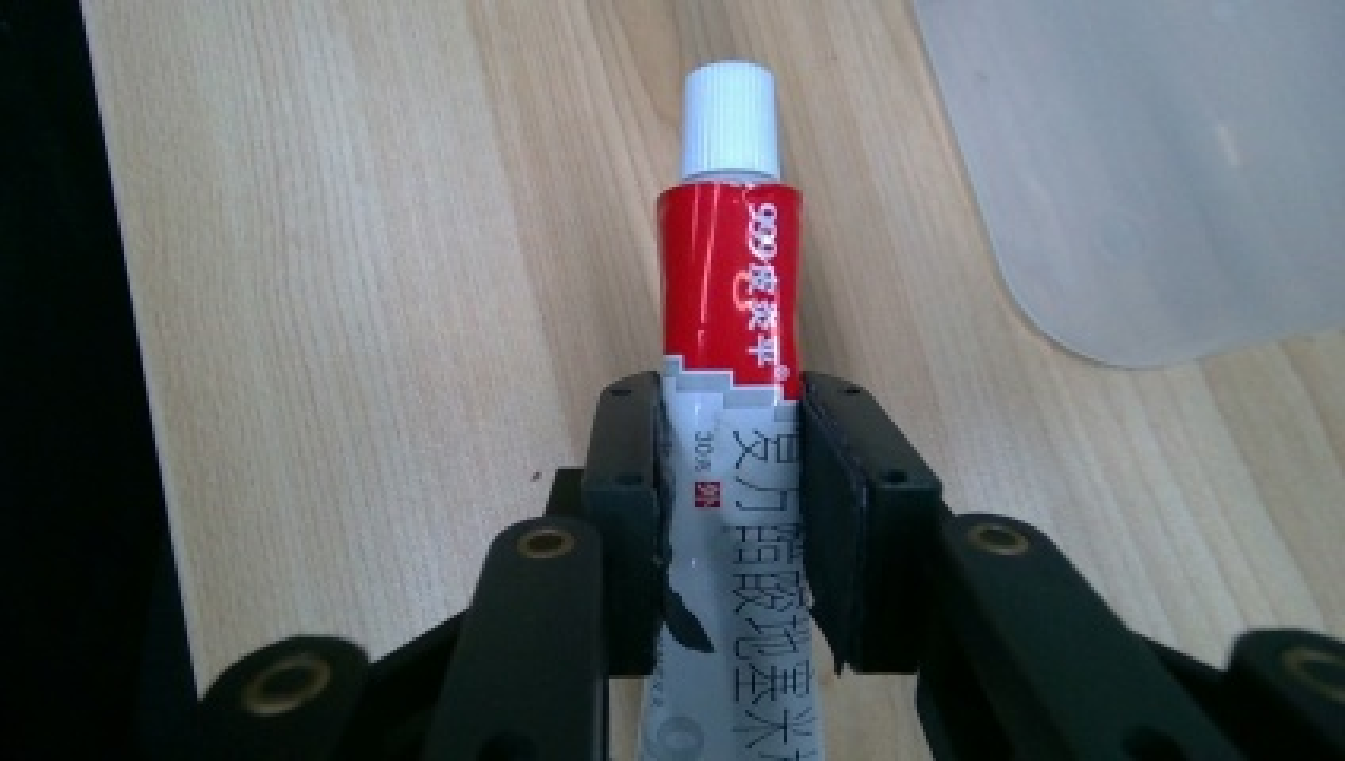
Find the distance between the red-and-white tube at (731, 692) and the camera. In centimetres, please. It's about 9cm away.
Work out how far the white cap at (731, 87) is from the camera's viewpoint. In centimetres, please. That's 10cm.
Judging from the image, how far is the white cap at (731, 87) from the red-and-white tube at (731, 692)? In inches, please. My estimate is 3in.
